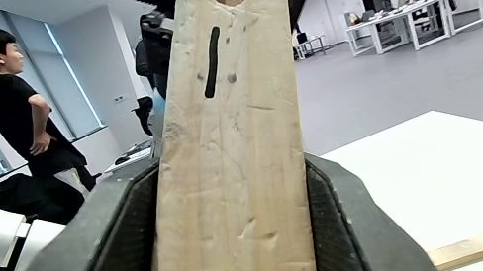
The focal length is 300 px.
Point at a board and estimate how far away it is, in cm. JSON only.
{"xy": [465, 252], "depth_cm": 34.5}
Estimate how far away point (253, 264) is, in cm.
6.8
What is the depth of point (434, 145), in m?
0.617
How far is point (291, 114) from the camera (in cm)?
8.0
